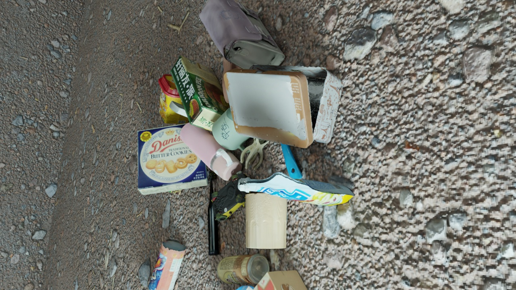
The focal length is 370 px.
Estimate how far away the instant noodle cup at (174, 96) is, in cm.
112.0
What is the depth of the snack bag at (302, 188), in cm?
60.5
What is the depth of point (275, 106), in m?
0.604
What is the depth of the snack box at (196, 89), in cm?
98.5
